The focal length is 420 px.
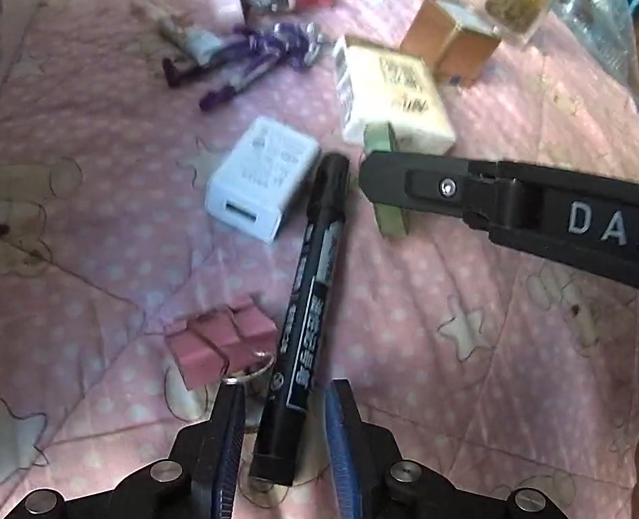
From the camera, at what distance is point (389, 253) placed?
0.573 ft

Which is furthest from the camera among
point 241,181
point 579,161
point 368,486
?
point 579,161

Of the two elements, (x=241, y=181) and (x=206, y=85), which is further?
(x=206, y=85)

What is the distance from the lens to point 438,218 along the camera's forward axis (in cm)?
19.6

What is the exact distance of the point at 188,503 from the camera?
6.7cm

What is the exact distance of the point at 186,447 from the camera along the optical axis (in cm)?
8.1

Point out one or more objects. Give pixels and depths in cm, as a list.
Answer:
- white charger [263, 185]: 14.6 cm
- black marker [307, 310]: 13.8 cm
- tape roll [384, 222]: 17.3 cm

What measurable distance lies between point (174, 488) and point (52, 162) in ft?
0.460

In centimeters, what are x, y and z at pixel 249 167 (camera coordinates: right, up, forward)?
(-2.5, 3.4, 14.8)

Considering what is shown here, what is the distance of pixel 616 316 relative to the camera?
0.217 m

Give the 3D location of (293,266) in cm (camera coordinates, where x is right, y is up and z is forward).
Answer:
(-1.0, -0.3, 15.6)

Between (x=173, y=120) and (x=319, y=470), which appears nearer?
(x=319, y=470)

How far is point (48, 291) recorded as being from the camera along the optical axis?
120mm

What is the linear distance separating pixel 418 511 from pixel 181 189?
0.454ft

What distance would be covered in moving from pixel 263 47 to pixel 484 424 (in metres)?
0.213

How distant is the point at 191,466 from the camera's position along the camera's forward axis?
7.5 centimetres

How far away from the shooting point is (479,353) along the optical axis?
166 millimetres

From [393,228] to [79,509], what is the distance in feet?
0.489
